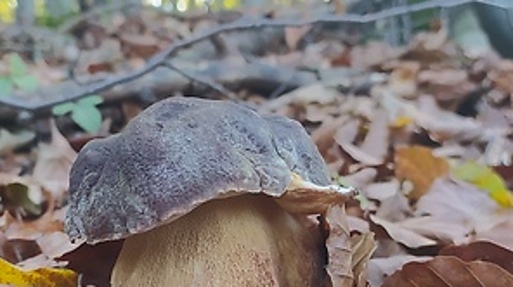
**Question:** How far apart, point to point, are point (149, 204) and the bolete mushroom at (208, 232), in centimeters?
**Answer:** 4.0

**Question:** What is the depth value of the dark brown mushroom cap, in centimeters?
**Answer:** 36.0

**Question:** If I drew a straight line from the dark brown mushroom cap at (191, 166) to the mushroom base at (220, 286), how long would it be, in centimeters?
**Answer:** 5.0

**Question:** What's the straight distance from point (255, 175) over to point (179, 194), in centimeters?
**Answer:** 2.8

